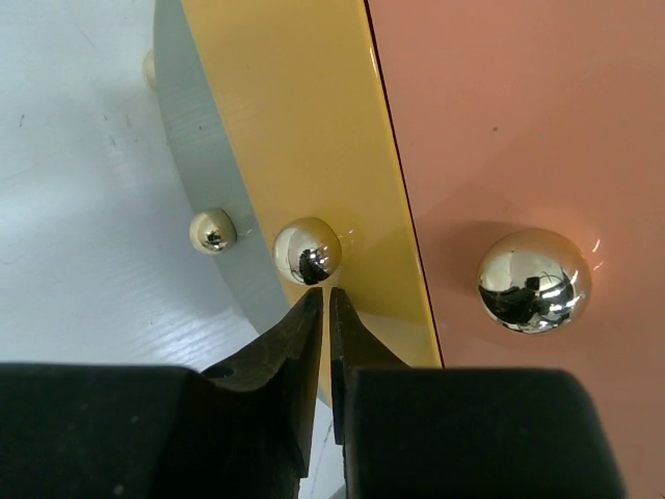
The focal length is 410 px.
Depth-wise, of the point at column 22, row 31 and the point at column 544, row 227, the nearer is the point at column 544, row 227.
